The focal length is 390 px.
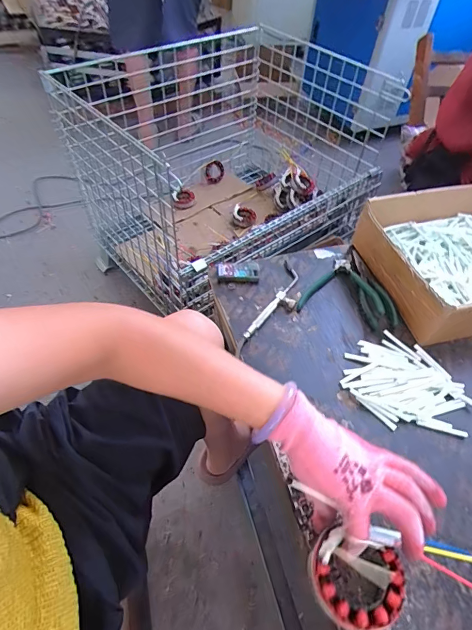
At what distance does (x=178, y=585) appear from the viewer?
0.84 metres

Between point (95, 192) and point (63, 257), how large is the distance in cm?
40.6

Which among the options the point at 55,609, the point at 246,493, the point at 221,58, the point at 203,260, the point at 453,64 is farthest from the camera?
the point at 221,58

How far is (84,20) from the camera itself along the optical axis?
2.07 meters

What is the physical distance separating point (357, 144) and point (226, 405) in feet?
4.02

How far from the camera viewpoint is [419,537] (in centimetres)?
34.0

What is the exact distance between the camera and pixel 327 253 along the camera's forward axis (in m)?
0.67

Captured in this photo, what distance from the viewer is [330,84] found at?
1.22m

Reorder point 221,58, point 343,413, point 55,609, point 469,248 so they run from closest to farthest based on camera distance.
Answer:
point 55,609, point 343,413, point 469,248, point 221,58

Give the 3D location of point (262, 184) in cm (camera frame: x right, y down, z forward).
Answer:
(10.6, -51.4, 153.1)

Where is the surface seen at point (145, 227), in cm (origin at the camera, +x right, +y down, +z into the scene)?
(-27.1, -26.1, 115.6)

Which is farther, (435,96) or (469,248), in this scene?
(435,96)

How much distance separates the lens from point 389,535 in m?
0.38

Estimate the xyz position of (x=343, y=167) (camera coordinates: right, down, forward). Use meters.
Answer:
(0.380, -0.520, 1.364)

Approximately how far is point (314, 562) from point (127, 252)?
3.624 feet

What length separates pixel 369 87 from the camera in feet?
3.72

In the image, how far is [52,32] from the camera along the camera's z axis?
6.843 feet

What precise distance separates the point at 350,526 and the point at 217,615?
2.108 feet

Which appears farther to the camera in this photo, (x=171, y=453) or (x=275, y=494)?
(x=275, y=494)

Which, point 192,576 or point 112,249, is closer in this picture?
point 192,576

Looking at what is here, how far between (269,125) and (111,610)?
1574 mm

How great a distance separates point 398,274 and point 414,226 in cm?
15.6

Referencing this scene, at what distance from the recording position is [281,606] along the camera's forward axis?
27.41 inches
